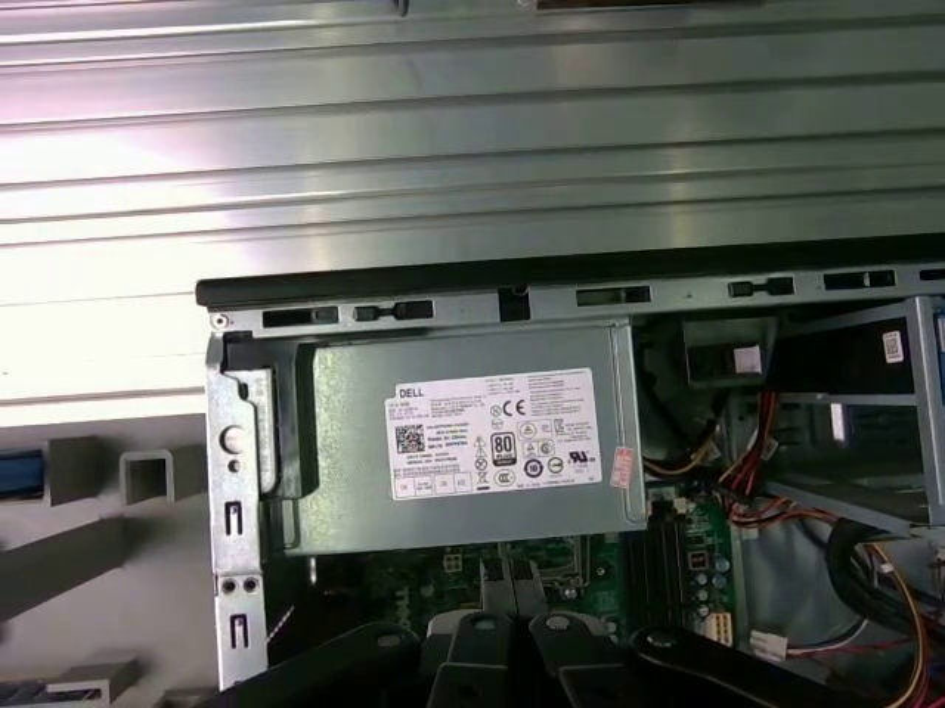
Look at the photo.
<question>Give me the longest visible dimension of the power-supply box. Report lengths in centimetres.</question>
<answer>Best guess, 11.8 centimetres.</answer>
